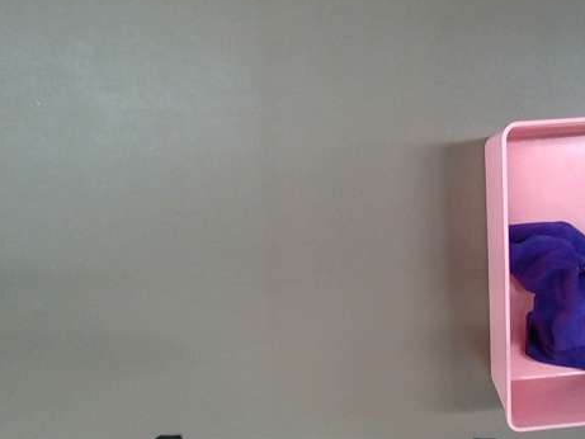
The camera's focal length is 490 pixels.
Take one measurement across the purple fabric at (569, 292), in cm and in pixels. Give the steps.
Physical span ~ 18.2 cm
Edge pixels: (556, 223), (584, 369)
Span in pixels = sqrt((584 - 556)**2 + (369 - 223)**2) = 149 px
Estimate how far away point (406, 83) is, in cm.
53.8
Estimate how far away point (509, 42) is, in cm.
53.1
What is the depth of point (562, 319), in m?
0.541
